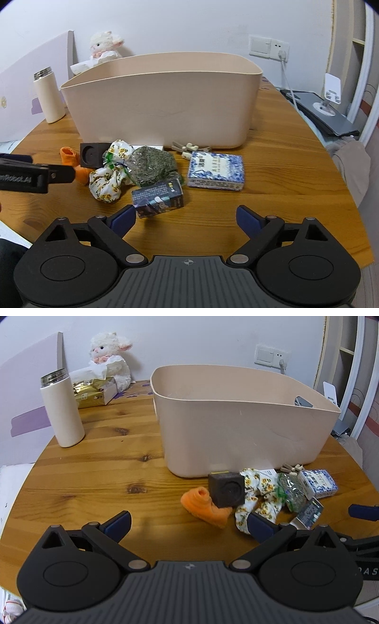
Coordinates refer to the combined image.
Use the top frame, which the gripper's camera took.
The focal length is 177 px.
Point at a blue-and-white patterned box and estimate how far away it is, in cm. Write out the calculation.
Position in the image: (217, 171)
Edge pixels: (188, 168), (244, 173)
Apparent size = √((244 - 188)² + (173 - 168)²) = 56 px
Real size ≈ 6.3 cm
Depth = focal length × real size / apparent size = 177 × 6.3 / 56 = 19.9 cm
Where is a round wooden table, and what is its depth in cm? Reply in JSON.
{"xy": [284, 170], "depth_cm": 22.0}
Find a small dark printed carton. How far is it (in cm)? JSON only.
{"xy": [158, 197], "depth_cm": 16.8}
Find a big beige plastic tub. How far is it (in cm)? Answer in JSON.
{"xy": [163, 103], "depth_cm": 19.5}
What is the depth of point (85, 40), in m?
0.552
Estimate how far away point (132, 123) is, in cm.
21.8
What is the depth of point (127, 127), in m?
0.223
